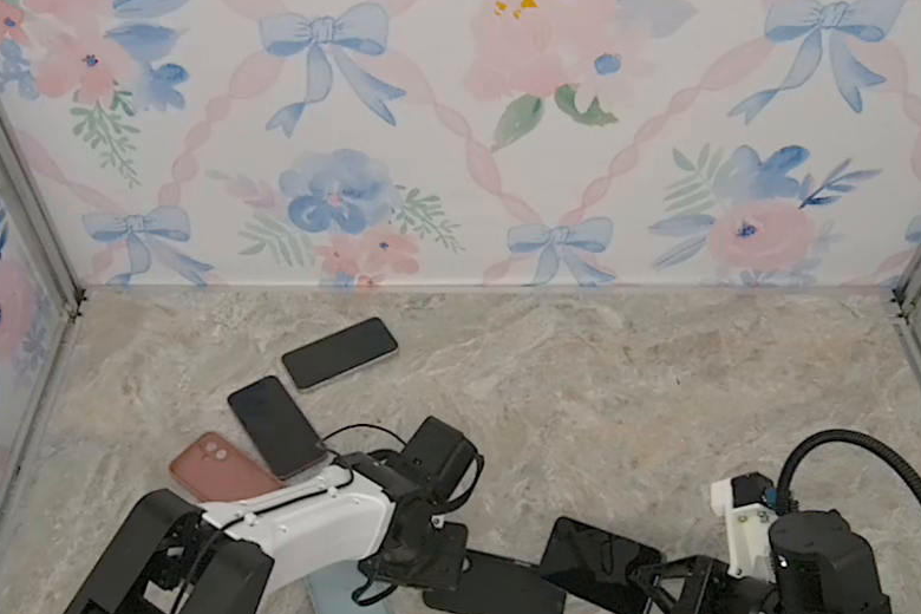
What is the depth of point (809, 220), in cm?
118.7
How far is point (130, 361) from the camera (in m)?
1.159
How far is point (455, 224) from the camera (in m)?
1.190
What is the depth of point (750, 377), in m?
1.147
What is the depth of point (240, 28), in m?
0.977
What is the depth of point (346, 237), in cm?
119.9
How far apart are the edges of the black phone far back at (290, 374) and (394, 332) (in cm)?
14.8
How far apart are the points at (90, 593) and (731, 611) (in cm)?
48.6
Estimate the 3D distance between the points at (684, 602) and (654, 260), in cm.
63.0
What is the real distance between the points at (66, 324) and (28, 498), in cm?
31.4
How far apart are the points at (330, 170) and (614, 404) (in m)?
0.467
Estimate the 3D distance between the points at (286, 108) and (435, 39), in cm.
19.6
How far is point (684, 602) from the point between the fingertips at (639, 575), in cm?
9.5
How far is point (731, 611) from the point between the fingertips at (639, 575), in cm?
11.8
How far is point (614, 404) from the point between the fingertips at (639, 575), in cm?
33.5
